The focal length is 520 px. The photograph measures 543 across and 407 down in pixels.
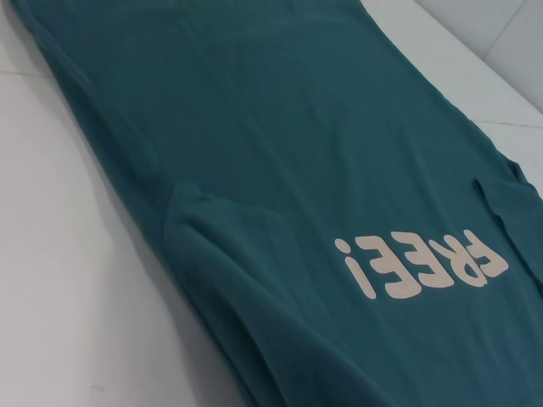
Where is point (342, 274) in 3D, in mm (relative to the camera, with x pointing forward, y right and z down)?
(339, 50, 44)

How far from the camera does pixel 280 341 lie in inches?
10.00

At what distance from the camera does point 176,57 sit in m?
0.452

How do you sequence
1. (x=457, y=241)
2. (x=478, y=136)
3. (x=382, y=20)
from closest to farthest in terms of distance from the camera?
(x=457, y=241), (x=478, y=136), (x=382, y=20)

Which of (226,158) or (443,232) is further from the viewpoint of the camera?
(443,232)

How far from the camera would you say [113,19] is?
44.9 cm

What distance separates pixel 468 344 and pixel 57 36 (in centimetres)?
36.8

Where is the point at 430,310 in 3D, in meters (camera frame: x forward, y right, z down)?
(0.354, 0.112, 0.071)

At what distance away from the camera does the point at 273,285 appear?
29.4 centimetres

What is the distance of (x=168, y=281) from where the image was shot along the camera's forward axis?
27.8 cm

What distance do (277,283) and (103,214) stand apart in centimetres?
10.6

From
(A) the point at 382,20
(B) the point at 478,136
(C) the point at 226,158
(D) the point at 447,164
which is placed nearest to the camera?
(C) the point at 226,158

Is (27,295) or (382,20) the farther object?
(382,20)

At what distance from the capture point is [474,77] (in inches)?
32.87

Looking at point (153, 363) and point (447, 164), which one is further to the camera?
point (447, 164)

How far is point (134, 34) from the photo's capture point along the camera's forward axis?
1.470 ft

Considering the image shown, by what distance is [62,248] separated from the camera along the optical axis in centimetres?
26.4

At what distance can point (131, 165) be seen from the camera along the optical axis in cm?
32.4

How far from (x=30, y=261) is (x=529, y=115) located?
785 millimetres

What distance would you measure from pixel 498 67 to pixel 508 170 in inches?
16.60

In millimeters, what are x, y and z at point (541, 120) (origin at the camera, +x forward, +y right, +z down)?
(823, 434, -136)

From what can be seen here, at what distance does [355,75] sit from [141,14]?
0.254 metres

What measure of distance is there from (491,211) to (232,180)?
280 mm
